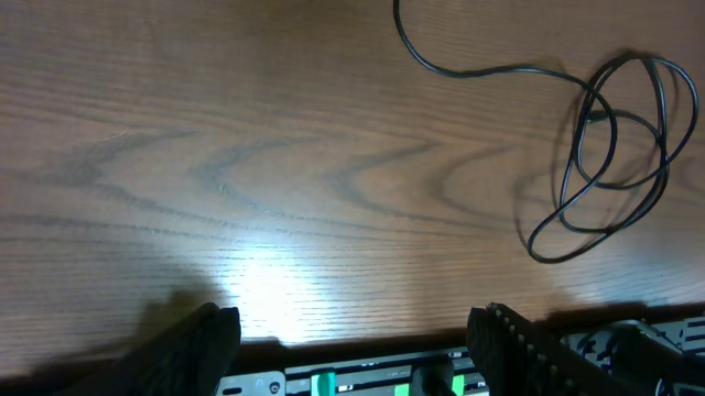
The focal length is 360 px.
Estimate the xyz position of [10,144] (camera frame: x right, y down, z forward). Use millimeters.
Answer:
(-247, -39, 254)

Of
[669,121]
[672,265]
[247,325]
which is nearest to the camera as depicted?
[247,325]

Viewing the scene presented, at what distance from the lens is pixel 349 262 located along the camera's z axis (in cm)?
34.1

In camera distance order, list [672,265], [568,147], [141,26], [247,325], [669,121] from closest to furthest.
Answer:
[141,26] < [247,325] < [568,147] < [669,121] < [672,265]

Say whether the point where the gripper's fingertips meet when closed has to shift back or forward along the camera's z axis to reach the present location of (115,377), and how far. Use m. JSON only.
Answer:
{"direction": "back", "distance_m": 0.039}

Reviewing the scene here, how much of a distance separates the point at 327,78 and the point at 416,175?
0.399 feet

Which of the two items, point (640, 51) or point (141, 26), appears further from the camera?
point (640, 51)

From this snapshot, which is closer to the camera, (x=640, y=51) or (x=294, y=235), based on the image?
(x=294, y=235)

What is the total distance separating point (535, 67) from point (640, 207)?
9.08 inches

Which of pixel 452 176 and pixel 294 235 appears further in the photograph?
pixel 452 176

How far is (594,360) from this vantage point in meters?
0.42

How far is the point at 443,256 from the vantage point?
1.210 feet

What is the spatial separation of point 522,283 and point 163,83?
0.41 metres

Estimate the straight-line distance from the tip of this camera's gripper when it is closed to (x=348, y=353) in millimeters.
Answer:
289

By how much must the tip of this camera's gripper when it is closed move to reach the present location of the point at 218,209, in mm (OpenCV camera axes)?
(-114, -25, 205)

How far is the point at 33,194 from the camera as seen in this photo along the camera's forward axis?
26.3 cm

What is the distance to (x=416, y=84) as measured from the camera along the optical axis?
0.33m

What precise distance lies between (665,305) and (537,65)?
1.257ft

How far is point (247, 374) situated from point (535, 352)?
0.30m

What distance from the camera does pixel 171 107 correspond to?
0.28 metres

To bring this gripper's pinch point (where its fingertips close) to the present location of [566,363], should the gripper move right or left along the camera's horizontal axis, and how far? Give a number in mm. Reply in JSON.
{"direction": "right", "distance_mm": 36}

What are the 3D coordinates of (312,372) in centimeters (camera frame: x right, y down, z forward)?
(-4.0, 16.1, 33.0)

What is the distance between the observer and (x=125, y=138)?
0.27m

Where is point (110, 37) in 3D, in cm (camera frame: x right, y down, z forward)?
(-17.9, -11.8, 25.9)

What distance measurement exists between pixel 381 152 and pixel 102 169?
0.23m

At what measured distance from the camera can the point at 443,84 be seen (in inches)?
13.20

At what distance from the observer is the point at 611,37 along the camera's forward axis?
1.240ft
